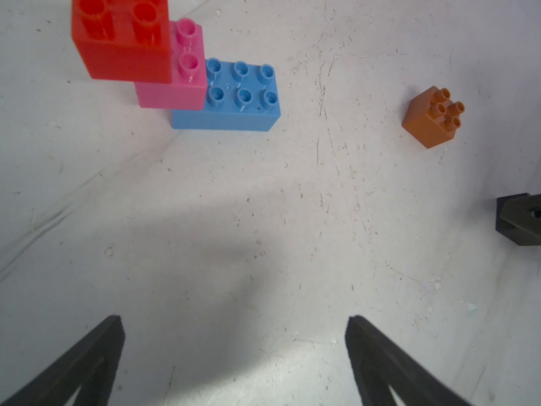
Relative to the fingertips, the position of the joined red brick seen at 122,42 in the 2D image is higher.
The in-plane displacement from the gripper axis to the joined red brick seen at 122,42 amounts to 4cm to the left and 10cm up.
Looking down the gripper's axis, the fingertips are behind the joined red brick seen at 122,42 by 3cm.
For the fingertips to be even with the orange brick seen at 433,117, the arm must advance 12cm.
